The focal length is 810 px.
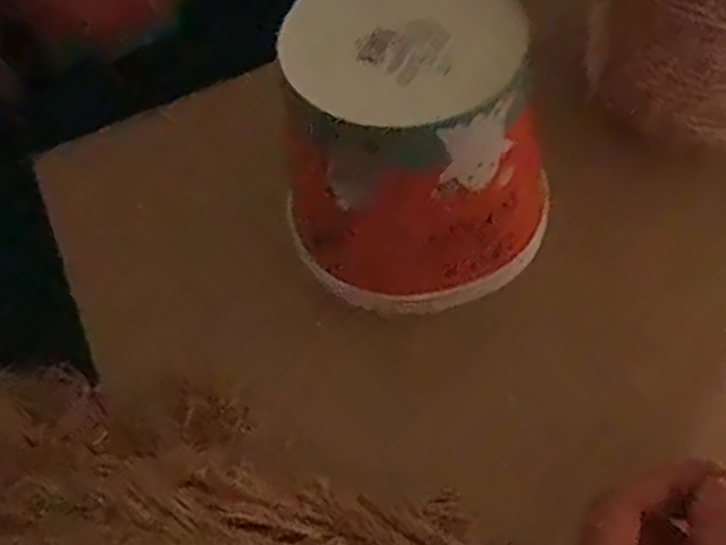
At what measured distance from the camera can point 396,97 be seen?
1.298ft

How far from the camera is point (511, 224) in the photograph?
1.439 feet

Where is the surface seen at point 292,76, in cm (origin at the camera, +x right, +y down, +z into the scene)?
(-3.5, -9.7, 40.0)

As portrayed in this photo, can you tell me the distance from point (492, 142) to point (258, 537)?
21.8 centimetres

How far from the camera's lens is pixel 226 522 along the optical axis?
38.2 cm

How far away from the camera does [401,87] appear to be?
0.400 meters

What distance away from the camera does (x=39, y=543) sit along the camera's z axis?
373mm

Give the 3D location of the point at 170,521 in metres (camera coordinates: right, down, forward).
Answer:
(-0.087, 0.113, 0.379)

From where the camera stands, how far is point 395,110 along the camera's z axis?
15.29 inches

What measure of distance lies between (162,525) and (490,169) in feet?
0.757

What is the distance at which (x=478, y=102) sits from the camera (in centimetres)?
37.9

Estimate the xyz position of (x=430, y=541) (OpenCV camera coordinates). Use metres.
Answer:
(0.033, 0.127, 0.389)

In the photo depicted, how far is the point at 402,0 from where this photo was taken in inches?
16.55

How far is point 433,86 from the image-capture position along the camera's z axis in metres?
0.393
